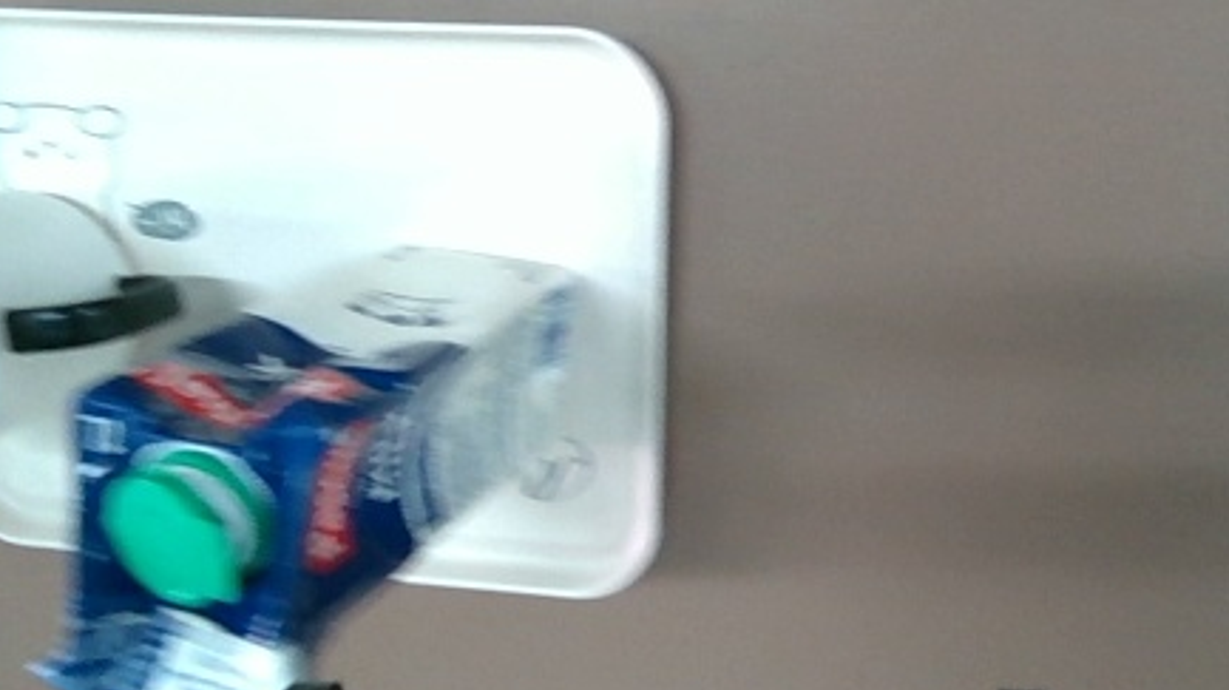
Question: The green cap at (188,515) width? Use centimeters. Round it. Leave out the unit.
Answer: 3

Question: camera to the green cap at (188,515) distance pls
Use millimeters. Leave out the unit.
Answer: 236

